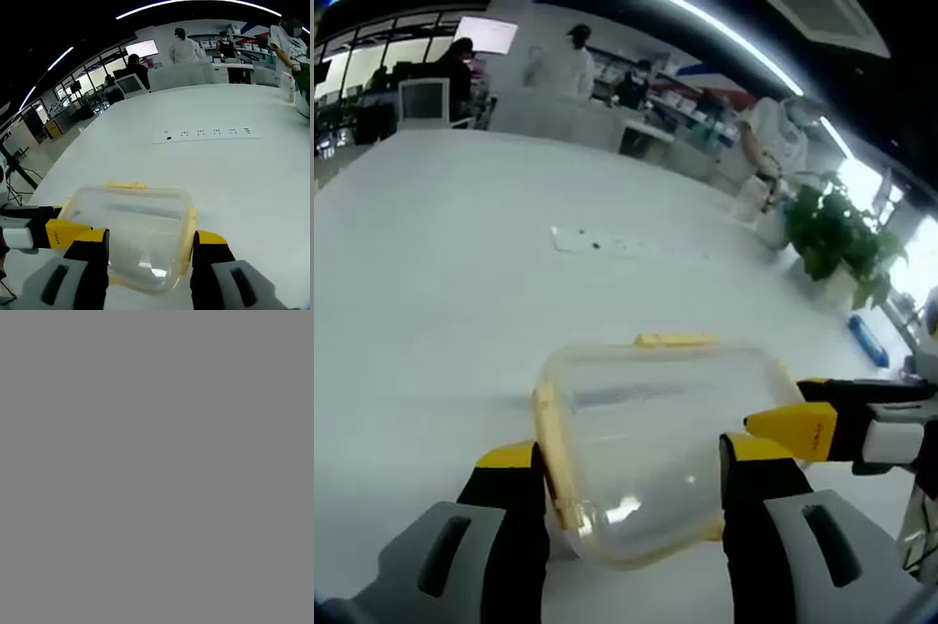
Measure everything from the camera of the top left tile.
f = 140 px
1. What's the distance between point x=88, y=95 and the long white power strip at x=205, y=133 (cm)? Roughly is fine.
Around 555 centimeters, point to point.
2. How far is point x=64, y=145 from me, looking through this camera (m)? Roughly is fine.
3.05 meters from the camera.
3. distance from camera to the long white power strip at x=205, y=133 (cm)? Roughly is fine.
It's roughly 33 centimeters from the lens.
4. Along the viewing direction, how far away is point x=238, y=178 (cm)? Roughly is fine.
Looks like 20 centimeters.
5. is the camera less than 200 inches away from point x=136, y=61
yep
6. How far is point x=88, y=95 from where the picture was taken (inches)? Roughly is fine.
The depth is 180 inches.
